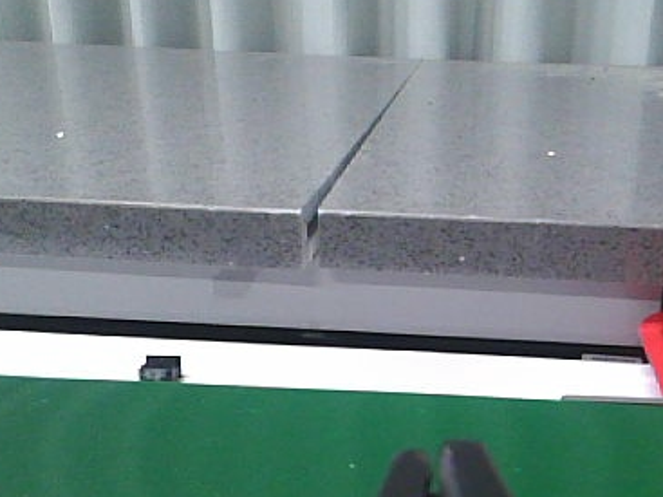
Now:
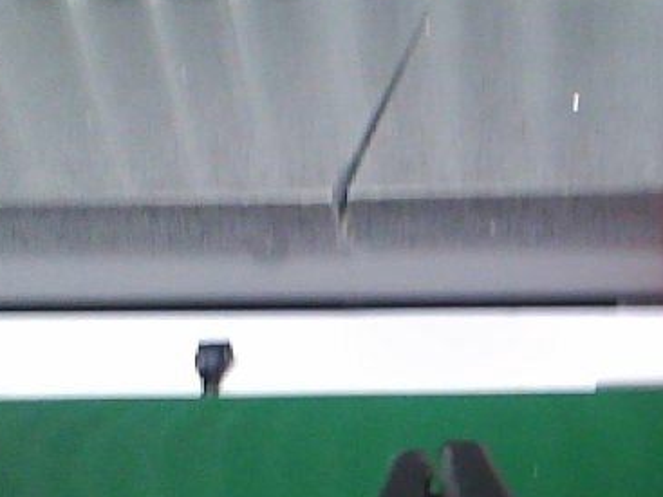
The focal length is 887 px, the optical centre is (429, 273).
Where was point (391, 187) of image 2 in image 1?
[362, 209]
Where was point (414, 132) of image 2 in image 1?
[389, 168]
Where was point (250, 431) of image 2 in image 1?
[193, 422]
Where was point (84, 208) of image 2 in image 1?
[41, 210]
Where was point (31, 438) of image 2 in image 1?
out of view
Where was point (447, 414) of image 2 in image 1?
[405, 418]
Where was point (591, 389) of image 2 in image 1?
[557, 403]
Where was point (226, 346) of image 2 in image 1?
[176, 359]
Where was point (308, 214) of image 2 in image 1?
[275, 226]
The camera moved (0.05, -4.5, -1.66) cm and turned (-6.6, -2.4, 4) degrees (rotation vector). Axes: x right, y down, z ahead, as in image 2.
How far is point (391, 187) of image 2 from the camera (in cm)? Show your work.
Same point in image 1: (362, 209)
Lens distortion: small
Corrected for the turn = (362, 209) rotated by (6.6, 2.4, -4) degrees = (391, 109)
Parallax in y = 109 − 187 = -78 px
Pixels from centre = 109 − 273 = -164 px
Depth = (focal length × move down − pixels from centre × move ahead) / parallax = (887 × (-4.5) − (-164) × (-1.66)) / (-78) = (-3991.5 − 272.24) / (-78) = -4263.74 / (-78) = 54.7 cm
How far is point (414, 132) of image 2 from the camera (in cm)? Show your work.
Same point in image 1: (389, 168)
Lens distortion: small
Corrected for the turn = (389, 168) rotated by (6.6, 2.4, -4) degrees = (415, 65)
Parallax in y = 65 − 132 = -67 px
Pixels from centre = 65 − 273 = -208 px
Depth = (focal length × move down − pixels from centre × move ahead) / parallax = (887 × (-4.5) − (-208) × (-1.66)) / (-67) = (-3991.5 − 345.28) / (-67) = -4336.78 / (-67) = 64.7 cm
